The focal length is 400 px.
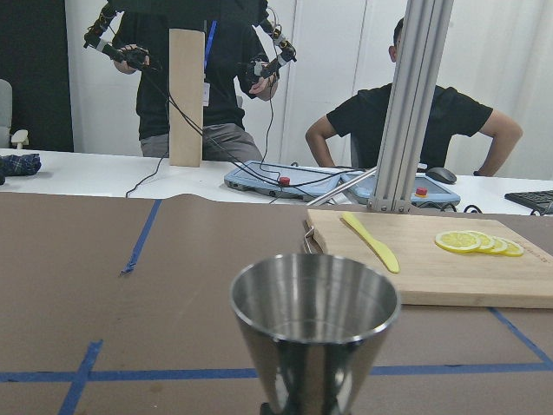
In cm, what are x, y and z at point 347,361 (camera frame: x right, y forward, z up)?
(2.8, 15.9, -6.1)

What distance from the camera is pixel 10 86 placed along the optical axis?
2057 mm

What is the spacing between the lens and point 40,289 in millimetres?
403

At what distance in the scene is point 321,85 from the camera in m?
2.514

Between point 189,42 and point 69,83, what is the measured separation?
1.390 metres

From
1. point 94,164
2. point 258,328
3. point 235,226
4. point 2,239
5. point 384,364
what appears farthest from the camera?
point 94,164

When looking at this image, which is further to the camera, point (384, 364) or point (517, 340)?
point (517, 340)

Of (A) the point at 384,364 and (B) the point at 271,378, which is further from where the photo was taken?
(A) the point at 384,364

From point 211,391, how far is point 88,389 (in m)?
0.088

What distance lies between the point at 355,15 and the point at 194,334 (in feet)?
8.038

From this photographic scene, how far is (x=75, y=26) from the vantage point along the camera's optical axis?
2186mm

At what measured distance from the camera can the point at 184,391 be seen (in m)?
0.300

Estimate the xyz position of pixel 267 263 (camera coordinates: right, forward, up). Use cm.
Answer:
(-0.5, 20.9, -2.9)

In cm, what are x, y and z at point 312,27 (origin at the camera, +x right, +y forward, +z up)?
(21.5, 238.6, 106.3)

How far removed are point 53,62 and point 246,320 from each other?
242.3 cm

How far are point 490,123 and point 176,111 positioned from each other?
3.904 feet

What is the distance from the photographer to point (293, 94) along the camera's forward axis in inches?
98.71

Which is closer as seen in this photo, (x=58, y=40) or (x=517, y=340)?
(x=517, y=340)

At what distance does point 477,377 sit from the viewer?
0.342m

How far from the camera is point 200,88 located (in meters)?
1.196

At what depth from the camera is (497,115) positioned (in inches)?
61.67

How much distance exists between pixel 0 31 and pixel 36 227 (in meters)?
2.060

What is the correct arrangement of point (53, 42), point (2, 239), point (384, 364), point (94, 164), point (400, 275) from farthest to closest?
1. point (53, 42)
2. point (94, 164)
3. point (2, 239)
4. point (400, 275)
5. point (384, 364)
